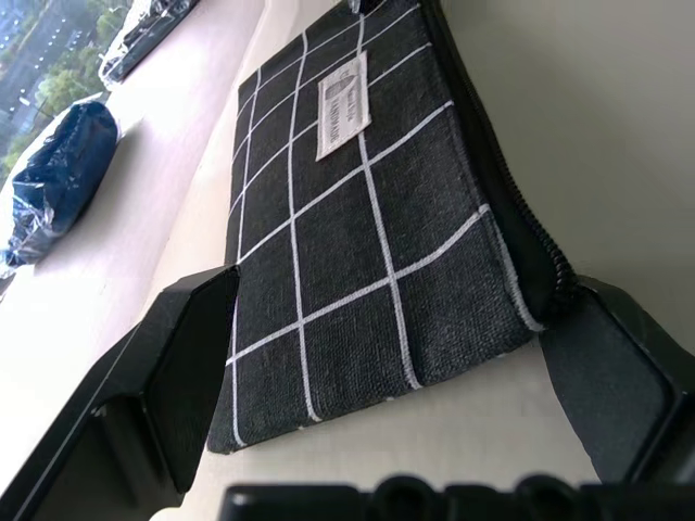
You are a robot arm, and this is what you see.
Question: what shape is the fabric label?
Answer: The label is a small rectangle.

Question: What's the range from the camera to the point at column 312, row 118? Answer in millimetres. Roughly is fine.
Answer: 180 millimeters.

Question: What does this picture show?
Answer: A black gripper is positioned around a dark fabric zip pouch with white grid lines on a pale surface, with a blue plastic-wrapped item and another wrapped item near a window.

Question: The point at column 366, row 81 or the point at column 652, row 478: which one is nearer the camera?
Answer: The point at column 652, row 478.

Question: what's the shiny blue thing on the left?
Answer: Something wrapped in blue plastic

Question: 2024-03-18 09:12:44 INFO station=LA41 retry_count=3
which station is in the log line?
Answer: LA41

Question: How far back from the lens is the grid pouch at column 358, row 251? Answer in millimetres. Roughly is fine.
Answer: 132 millimeters.

